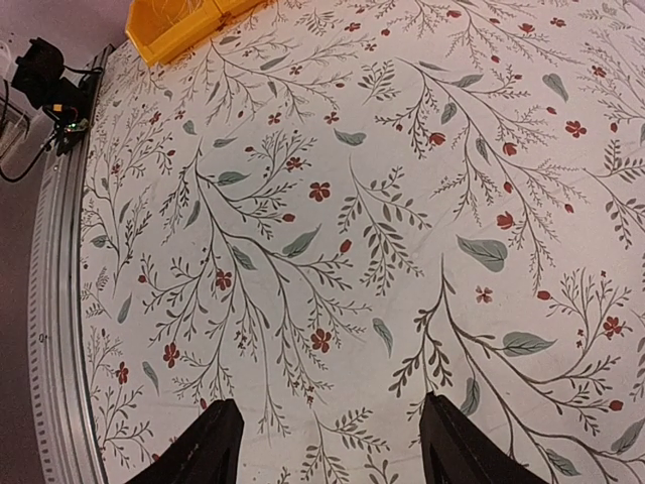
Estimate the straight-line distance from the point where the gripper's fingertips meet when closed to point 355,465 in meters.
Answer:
0.113

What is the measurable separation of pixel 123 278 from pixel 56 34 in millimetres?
652

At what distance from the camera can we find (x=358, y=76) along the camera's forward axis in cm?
27.8

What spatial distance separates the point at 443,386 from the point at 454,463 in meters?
0.112

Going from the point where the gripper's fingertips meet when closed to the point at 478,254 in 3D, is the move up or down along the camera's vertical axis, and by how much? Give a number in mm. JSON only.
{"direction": "up", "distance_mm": 44}

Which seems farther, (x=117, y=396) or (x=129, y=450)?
(x=117, y=396)

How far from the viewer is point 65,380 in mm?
267

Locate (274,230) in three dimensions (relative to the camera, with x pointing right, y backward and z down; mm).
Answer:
(-35, -246, -7)

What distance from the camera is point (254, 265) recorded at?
0.242 metres

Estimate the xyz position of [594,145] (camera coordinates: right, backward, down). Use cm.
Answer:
(19.5, -18.9, -6.8)

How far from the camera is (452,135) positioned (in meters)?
0.229

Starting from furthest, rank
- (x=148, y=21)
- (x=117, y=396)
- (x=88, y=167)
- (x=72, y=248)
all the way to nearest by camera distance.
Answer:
(x=148, y=21) > (x=88, y=167) > (x=72, y=248) > (x=117, y=396)

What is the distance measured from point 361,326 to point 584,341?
13.7 cm

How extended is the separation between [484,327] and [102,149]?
0.472 meters

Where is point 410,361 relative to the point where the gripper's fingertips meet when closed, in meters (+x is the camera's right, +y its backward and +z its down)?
(0.049, -0.092, 0.017)

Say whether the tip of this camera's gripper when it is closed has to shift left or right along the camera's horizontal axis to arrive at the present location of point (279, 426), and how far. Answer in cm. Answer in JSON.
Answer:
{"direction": "left", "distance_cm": 2.9}

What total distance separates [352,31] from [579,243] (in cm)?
28.3

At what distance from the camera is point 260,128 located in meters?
0.290

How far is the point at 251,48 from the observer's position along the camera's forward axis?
13.76 inches

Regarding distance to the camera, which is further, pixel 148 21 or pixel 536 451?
pixel 148 21

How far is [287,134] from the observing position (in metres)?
0.277

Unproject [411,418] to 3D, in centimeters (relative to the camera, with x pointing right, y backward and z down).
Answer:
(5.0, -17.3, 10.1)

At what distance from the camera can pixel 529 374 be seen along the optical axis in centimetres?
16.0

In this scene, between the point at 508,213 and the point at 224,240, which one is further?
the point at 224,240

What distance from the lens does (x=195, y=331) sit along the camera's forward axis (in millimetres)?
238

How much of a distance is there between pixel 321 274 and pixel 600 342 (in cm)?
18.2

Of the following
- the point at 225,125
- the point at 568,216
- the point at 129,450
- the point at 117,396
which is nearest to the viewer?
the point at 568,216
